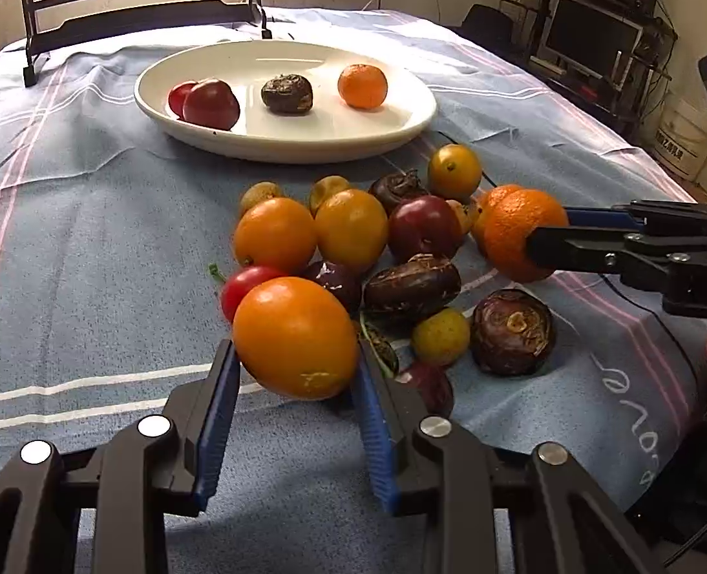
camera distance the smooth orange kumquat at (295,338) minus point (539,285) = -113 mm
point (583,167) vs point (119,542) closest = point (119,542)
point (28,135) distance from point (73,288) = 212 mm
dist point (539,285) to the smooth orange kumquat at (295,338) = 168 mm
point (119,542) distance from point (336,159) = 236 mm
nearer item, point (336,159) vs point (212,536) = point (212,536)
